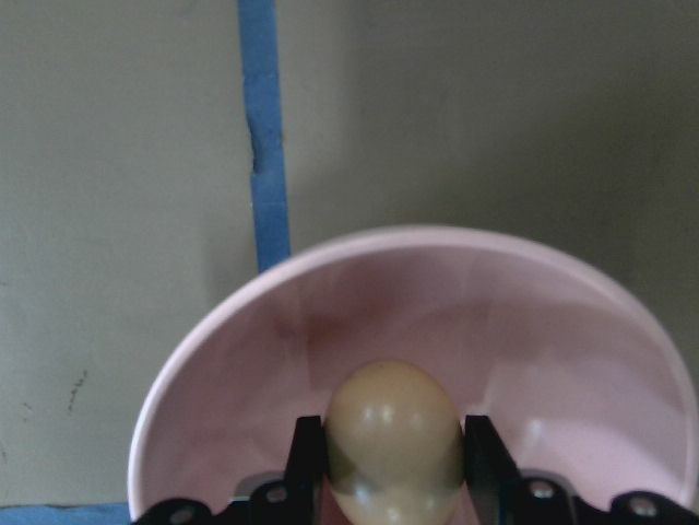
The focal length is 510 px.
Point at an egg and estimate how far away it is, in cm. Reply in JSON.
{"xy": [393, 432], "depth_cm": 13.8}
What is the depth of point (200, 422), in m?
0.139
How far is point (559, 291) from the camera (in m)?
0.117
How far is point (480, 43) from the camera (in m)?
0.141
